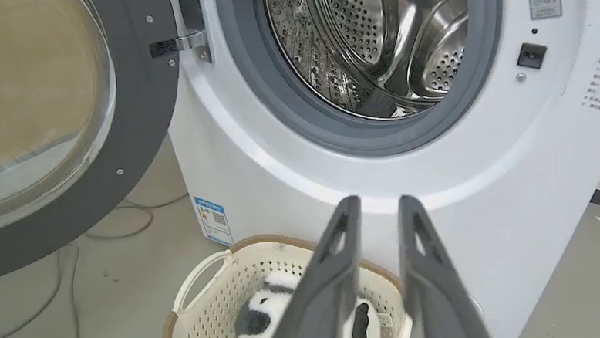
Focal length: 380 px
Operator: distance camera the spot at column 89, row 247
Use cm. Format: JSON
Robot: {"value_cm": 88}
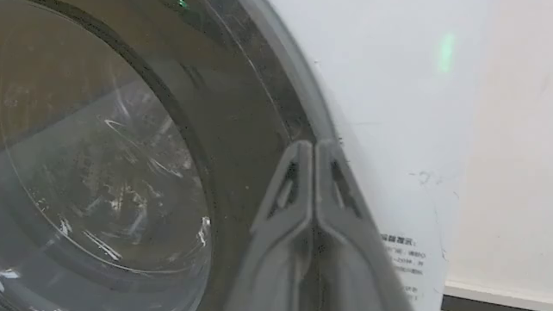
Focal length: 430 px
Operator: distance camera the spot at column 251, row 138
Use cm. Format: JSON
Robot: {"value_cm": 22}
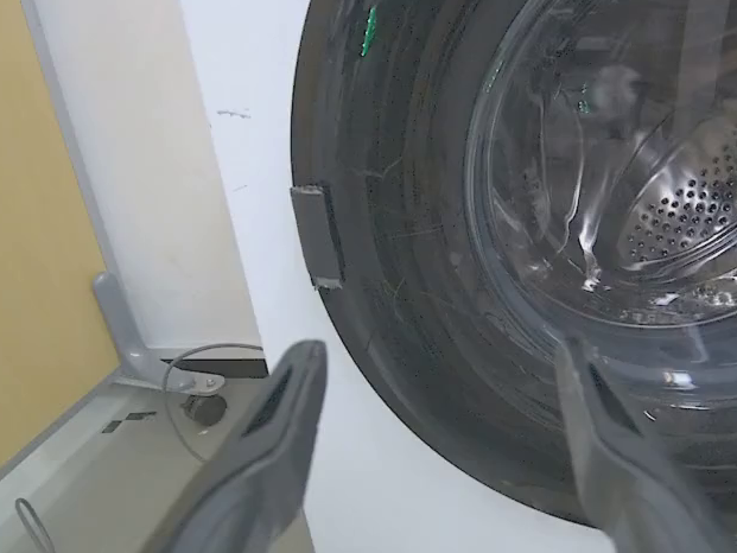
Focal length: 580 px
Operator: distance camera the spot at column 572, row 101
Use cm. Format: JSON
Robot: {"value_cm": 35}
